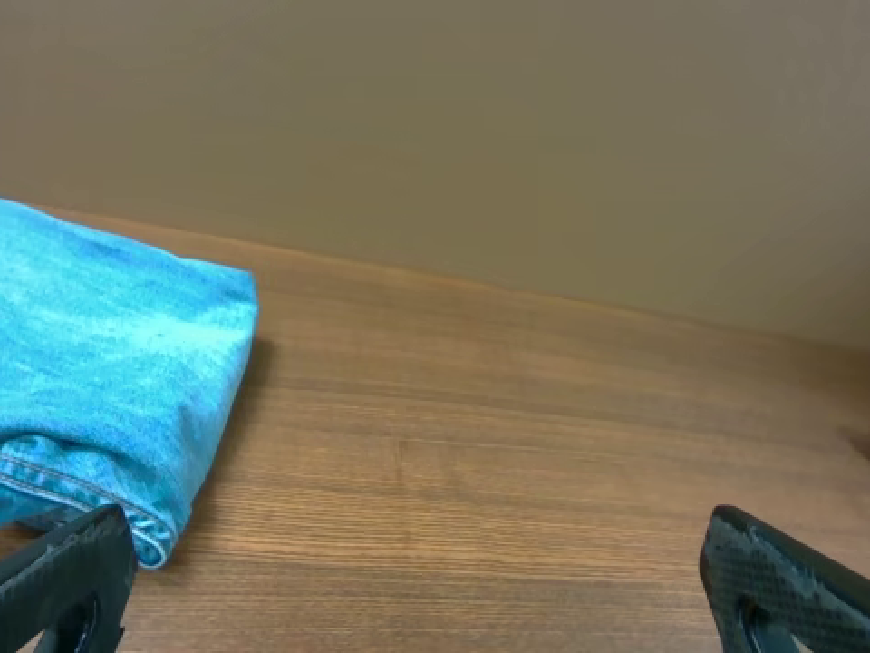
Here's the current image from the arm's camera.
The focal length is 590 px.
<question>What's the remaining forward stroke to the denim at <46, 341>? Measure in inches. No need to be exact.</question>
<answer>I'd say 8 inches.</answer>
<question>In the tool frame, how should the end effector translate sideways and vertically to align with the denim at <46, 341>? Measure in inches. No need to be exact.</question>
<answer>The gripper should go 8 inches left and 3 inches down.</answer>
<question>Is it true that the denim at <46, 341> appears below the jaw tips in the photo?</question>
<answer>No.</answer>
